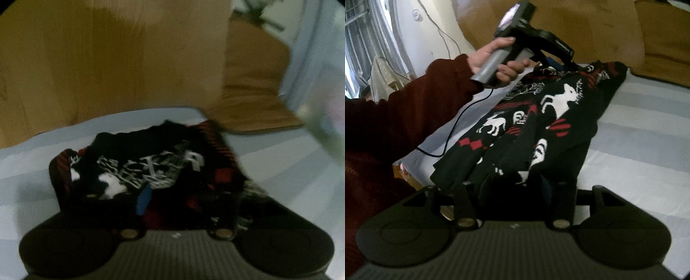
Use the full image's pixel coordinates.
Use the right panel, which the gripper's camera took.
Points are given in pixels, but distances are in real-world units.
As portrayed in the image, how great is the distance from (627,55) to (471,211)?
0.515 metres

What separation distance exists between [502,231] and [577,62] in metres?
0.545

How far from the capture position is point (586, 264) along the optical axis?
0.113 ft

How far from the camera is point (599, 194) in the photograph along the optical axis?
7.5cm

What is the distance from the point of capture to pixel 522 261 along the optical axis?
1.52 inches

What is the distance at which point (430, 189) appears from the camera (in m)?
0.081

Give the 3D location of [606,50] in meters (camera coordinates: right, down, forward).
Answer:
(0.274, -0.270, 0.369)

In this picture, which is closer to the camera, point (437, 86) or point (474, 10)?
point (437, 86)

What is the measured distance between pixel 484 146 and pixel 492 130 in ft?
0.104

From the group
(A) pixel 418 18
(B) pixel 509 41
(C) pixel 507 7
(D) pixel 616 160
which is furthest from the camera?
(A) pixel 418 18

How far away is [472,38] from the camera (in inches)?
25.31

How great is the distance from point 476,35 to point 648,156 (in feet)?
2.547

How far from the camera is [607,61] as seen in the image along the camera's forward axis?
0.388 meters

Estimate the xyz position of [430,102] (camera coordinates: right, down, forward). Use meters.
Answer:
(-0.149, -0.067, 0.254)

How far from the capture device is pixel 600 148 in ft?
0.691

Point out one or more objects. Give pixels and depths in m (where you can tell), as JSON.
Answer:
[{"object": "soft black garment", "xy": [552, 112]}, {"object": "smooth grey-striped sheet", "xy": [647, 133], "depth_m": 0.192}]

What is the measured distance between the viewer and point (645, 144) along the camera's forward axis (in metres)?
0.181

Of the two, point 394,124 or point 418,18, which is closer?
point 394,124
